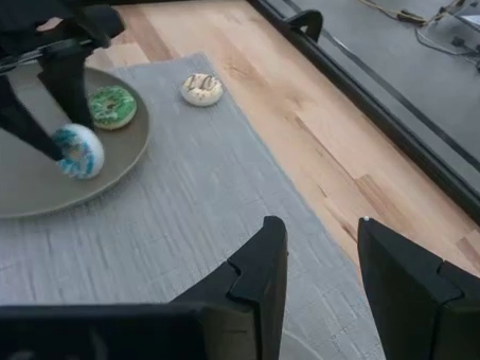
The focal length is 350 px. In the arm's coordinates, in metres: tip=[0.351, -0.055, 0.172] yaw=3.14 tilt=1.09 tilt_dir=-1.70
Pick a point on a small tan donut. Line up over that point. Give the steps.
Small tan donut: at (202, 88)
Where the gripper would land: below the image
Error right in the image ≈ -0.078 m
Error up in the image ≈ 0.286 m
Image right, in the arm's axes = (cos(yaw), sin(yaw)) = (cos(3.14), sin(3.14)) = (-1.000, 0.002)
Image up, in the arm's axes = (-sin(yaw), cos(yaw)) = (-0.002, -1.000)
Move = error right × image right + error up × image up = -0.078 × (-1.000, 0.002) + 0.286 × (-0.002, -1.000) = (0.077, -0.286) m
Target = tip + move = (0.351, -0.055) + (0.077, -0.286) = (0.428, -0.341) m
Distance to move = √(0.077² + (-0.286)²) = 0.296 m
Already lined up (within 0.02 m)? 0.296 ≥ 0.02, so no
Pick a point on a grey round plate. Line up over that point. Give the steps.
Grey round plate: at (10, 183)
Where the gripper would land: below the image
Error right in the image ≈ -0.215 m
Error up in the image ≈ 0.126 m
Image right, in the arm's axes = (cos(yaw), sin(yaw)) = (cos(3.14), sin(3.14)) = (-1.000, 0.002)
Image up, in the arm's axes = (-sin(yaw), cos(yaw)) = (-0.002, -1.000)
Move = error right × image right + error up × image up = -0.215 × (-1.000, 0.002) + 0.126 × (-0.002, -1.000) = (0.215, -0.126) m
Target = tip + move = (0.351, -0.055) + (0.215, -0.126) = (0.566, -0.181) m
Distance to move = √(0.215² + (-0.126)²) = 0.249 m
Already lined up (within 0.02 m)? 0.249 ≥ 0.02, so no
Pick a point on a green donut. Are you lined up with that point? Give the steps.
Green donut: at (113, 102)
Where the gripper would land: below the image
Error right in the image ≈ -0.160 m
Error up in the image ≈ 0.229 m
Image right, in the arm's axes = (cos(yaw), sin(yaw)) = (cos(3.14), sin(3.14)) = (-1.000, 0.002)
Image up, in the arm's axes = (-sin(yaw), cos(yaw)) = (-0.002, -1.000)
Move = error right × image right + error up × image up = -0.160 × (-1.000, 0.002) + 0.229 × (-0.002, -1.000) = (0.160, -0.229) m
Target = tip + move = (0.351, -0.055) + (0.160, -0.229) = (0.511, -0.284) m
Distance to move = √(0.160² + (-0.229)²) = 0.279 m
Lined up (within 0.02 m)? 0.279 ≥ 0.02, so no
